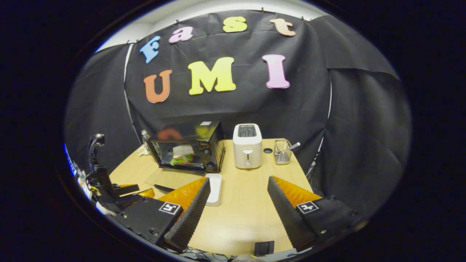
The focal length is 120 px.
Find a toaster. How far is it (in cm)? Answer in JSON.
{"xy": [246, 133], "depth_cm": 54.1}
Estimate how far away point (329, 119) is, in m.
0.674
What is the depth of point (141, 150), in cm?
70.9
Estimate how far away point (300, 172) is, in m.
0.452
